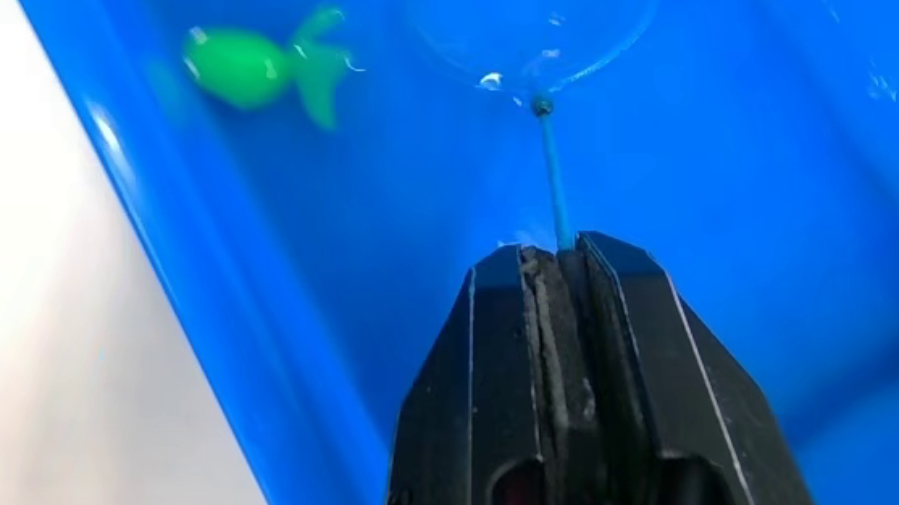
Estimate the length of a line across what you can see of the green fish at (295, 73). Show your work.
Real size ≈ 3.4 cm
Opposite edges: (202, 88), (352, 65)
Size in the image = √((352 - 202)² + (88 - 65)²) = 152 px
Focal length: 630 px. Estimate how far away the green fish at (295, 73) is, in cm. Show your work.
Distance = focal length × real size / size in the image = 630 × 3.4 / 152 = 14.1 cm
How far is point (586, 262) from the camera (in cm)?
8.3
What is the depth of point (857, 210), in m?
0.17
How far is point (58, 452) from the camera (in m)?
0.13
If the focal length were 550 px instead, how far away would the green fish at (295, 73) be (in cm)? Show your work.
Distance = focal length × real size / size in the image = 550 × 3.4 / 152 = 12.3 cm
